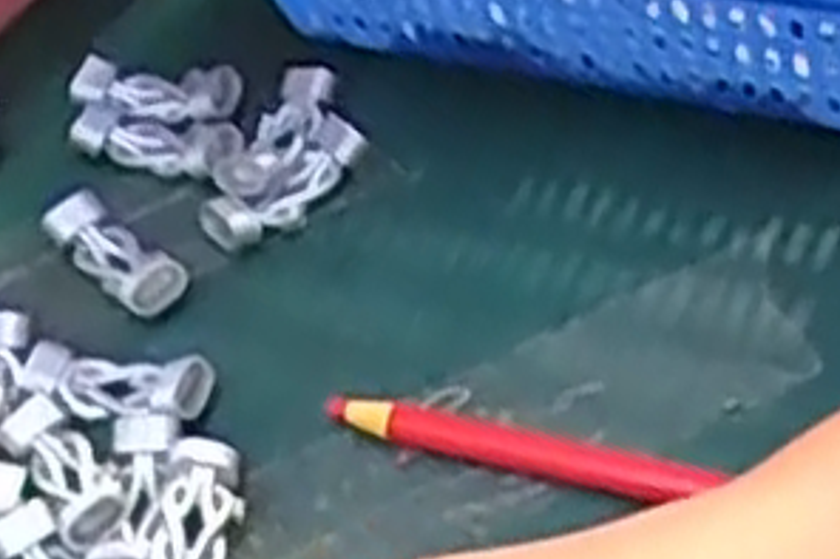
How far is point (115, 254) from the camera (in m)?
0.407
